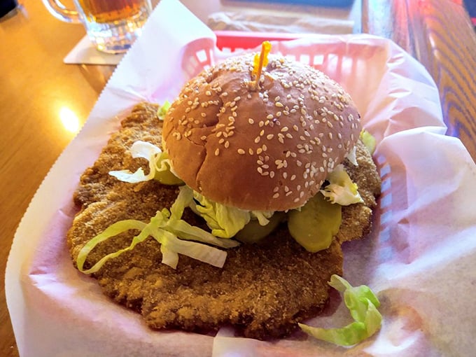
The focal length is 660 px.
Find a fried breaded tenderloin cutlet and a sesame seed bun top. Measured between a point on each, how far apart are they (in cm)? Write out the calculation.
Fried breaded tenderloin cutlet: at (195, 283), depth ≈ 38.0 cm
Sesame seed bun top: at (260, 133), depth ≈ 36.7 cm
Difference in the image plane ≈ 9.3 cm
Depth difference = 38.0 - 36.7 = 1.3 cm
Total distance = sqrt(difference in the image plane^2 + depth difference^2) = sqrt(9.3^2 + 1.3^2) = 9.4 cm
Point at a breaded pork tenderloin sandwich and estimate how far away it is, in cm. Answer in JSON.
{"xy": [229, 200], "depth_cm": 37.1}
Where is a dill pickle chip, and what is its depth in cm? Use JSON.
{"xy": [315, 223], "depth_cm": 39.1}
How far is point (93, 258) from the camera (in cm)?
39.1
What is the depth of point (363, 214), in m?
0.411
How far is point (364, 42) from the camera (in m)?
0.503
